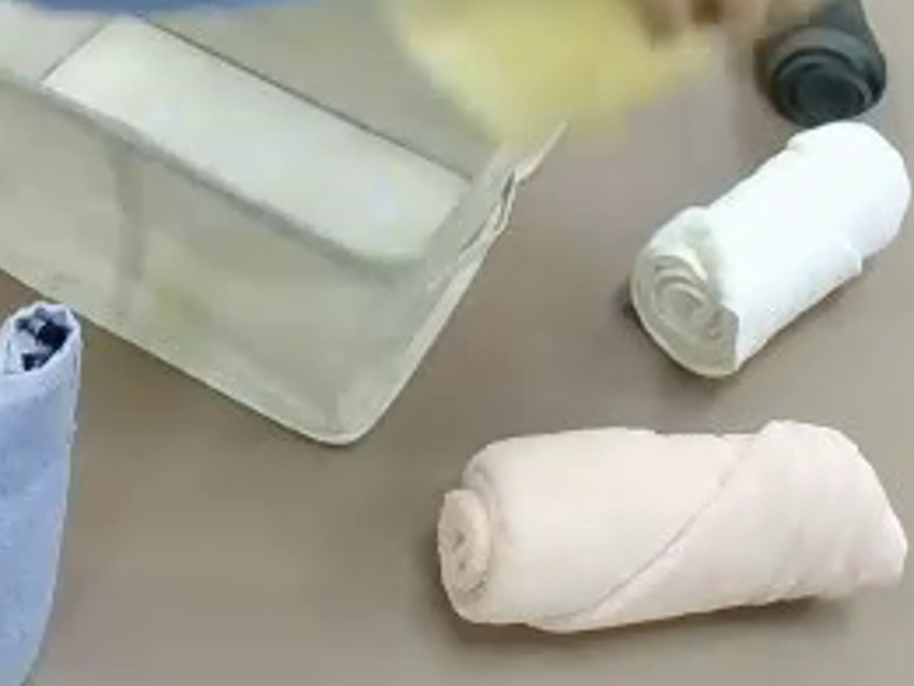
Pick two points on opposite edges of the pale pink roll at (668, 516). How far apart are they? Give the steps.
True size ~ 8.3 cm
Opposite edges: (660, 436), (679, 614)
Size in the image = sqrt((679 - 660)**2 + (614 - 436)**2) = 179 px
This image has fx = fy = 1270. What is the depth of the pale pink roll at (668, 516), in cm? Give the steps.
Depth = focal length * true size / size in the image = 1270 * 8.3 / 179 = 58.9 cm
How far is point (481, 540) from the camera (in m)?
0.549
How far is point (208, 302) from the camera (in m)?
0.578
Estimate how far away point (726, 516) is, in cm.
56.2
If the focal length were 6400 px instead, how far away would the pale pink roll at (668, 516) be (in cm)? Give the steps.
Depth = focal length * true size / size in the image = 6400 * 8.3 / 179 = 296.8 cm
